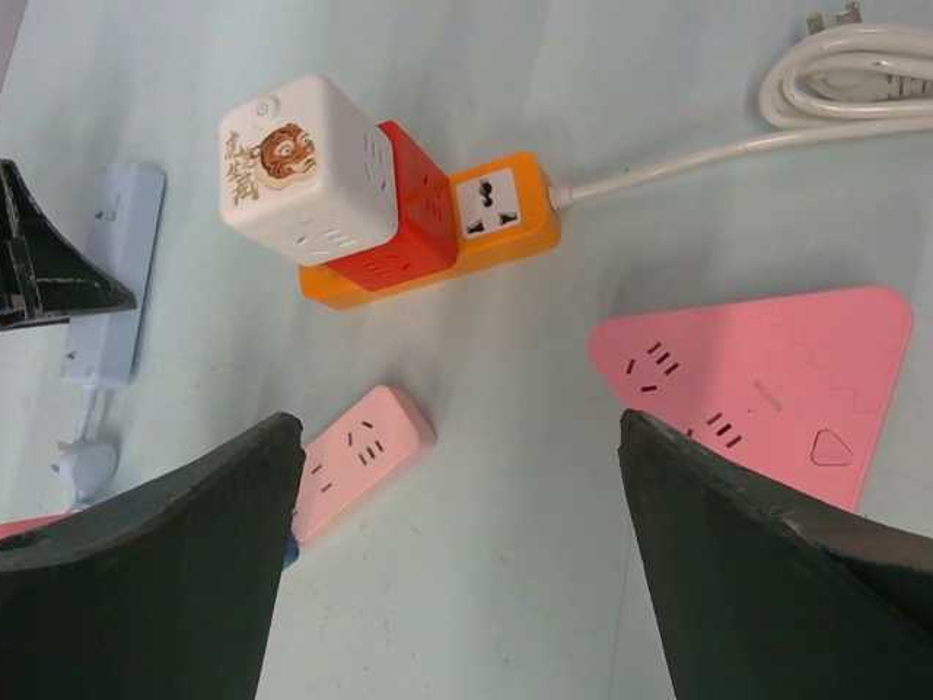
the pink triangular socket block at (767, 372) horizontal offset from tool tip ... 13.3 centimetres right
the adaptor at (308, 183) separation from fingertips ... 13.4 centimetres
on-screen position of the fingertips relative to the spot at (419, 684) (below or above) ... above
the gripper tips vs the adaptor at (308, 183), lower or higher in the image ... lower
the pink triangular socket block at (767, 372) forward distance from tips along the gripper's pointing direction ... 8.3 centimetres
